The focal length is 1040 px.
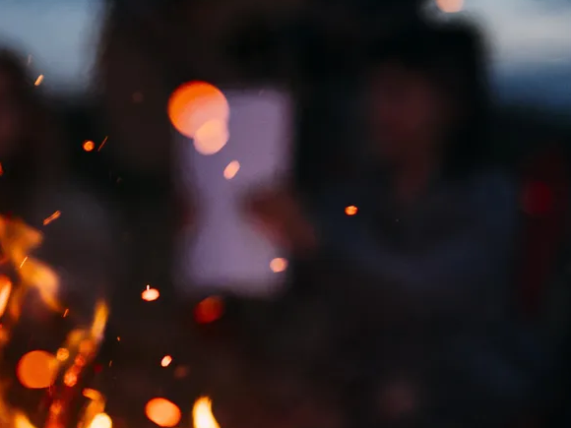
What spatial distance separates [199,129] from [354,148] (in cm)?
71

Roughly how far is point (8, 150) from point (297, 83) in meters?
1.51

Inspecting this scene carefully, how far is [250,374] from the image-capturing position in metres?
4.23

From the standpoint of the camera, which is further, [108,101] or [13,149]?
[108,101]

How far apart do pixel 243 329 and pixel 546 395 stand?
52.8 inches

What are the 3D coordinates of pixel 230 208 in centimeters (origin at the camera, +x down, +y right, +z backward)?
(-2, -21, -403)

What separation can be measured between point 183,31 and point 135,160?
81 centimetres

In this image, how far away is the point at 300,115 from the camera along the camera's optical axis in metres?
4.63

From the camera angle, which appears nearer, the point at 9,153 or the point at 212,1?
the point at 9,153

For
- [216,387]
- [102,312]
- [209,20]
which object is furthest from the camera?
[209,20]

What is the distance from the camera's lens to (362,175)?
4.10 m

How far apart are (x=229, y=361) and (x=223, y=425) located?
0.43 m

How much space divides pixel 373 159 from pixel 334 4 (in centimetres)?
113

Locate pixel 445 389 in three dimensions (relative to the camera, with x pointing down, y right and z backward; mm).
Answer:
(583, 531, -3495)

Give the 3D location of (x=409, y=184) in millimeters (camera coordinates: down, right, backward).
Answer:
(-108, 448, -3809)

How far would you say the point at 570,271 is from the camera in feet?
11.4

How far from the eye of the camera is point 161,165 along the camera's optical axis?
552 cm

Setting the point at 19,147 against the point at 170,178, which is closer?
the point at 19,147

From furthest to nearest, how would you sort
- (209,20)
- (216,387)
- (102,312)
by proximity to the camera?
(209,20) → (216,387) → (102,312)

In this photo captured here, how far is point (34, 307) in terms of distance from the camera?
148 inches

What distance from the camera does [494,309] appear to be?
11.9 ft

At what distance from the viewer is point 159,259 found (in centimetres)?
542

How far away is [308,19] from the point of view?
4740 mm
